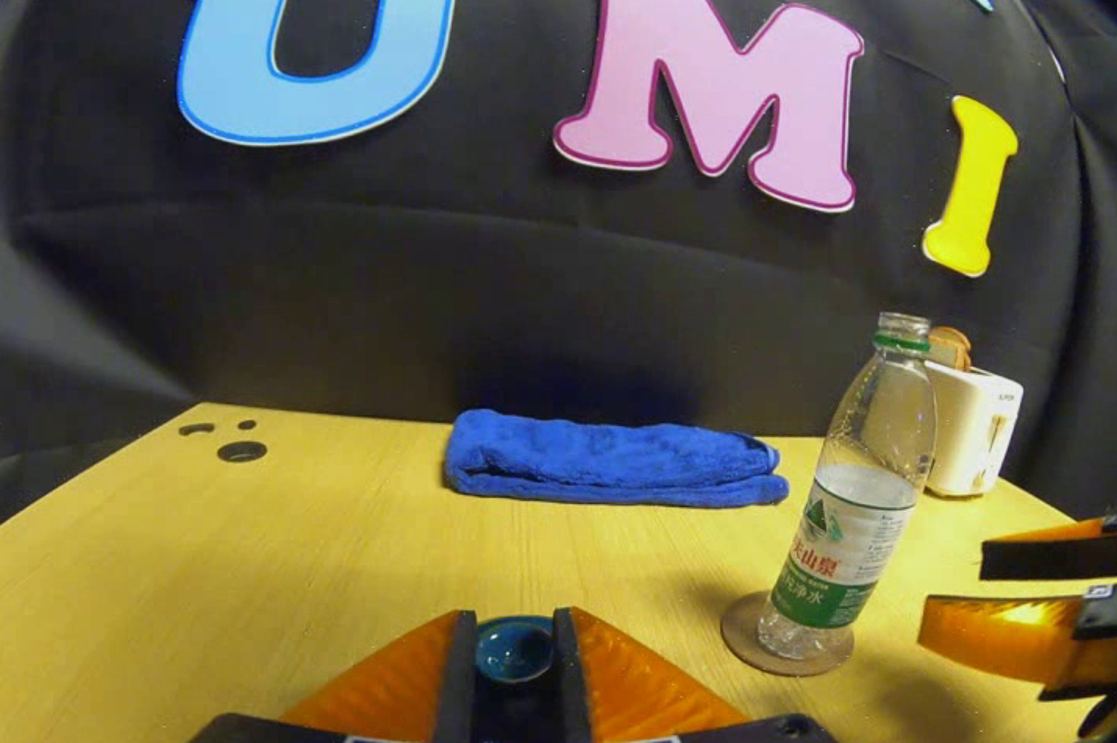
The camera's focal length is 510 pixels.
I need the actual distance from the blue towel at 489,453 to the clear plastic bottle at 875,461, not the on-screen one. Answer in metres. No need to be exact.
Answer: 0.34 m
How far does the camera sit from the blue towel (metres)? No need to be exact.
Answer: 0.47 m
